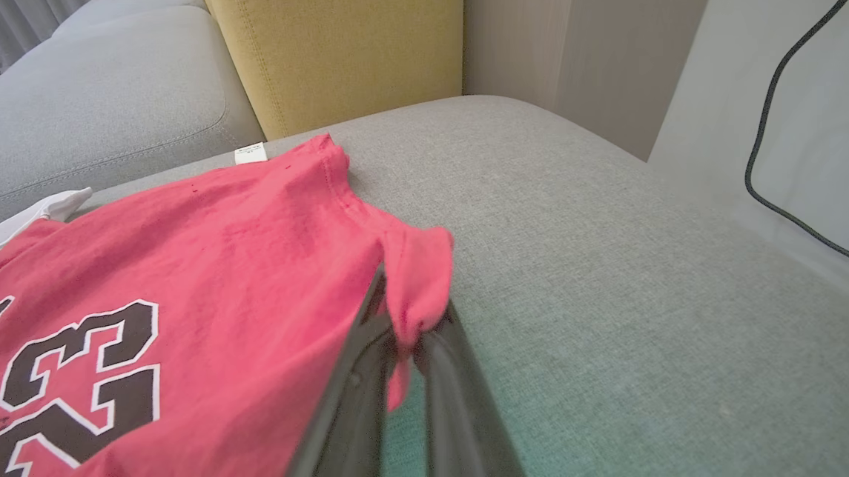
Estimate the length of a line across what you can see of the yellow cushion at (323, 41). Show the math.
True size ≈ 31.1 cm
Opposite edges: (226, 41), (461, 41)
Size in pixels = 461 − 226 = 235 px
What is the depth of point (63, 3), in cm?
249.9
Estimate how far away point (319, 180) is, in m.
0.253
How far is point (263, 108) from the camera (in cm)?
50.2
